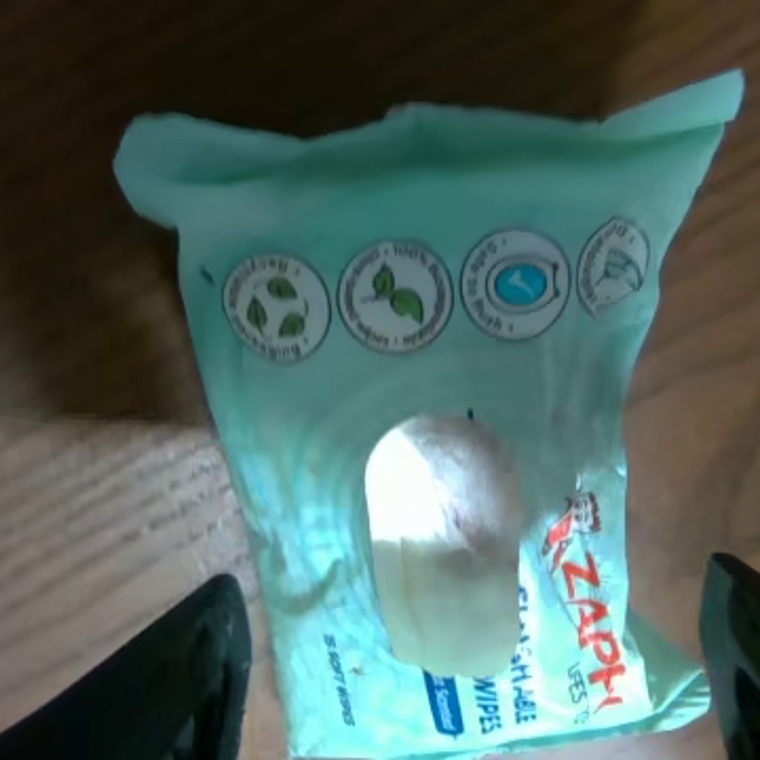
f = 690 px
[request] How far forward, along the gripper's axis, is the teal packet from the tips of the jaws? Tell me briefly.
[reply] 13 mm in the pointing direction.
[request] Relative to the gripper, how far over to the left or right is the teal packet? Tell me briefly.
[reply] From here, 4 mm left.
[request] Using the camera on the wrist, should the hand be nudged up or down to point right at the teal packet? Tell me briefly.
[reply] Up, as the camera sees it.
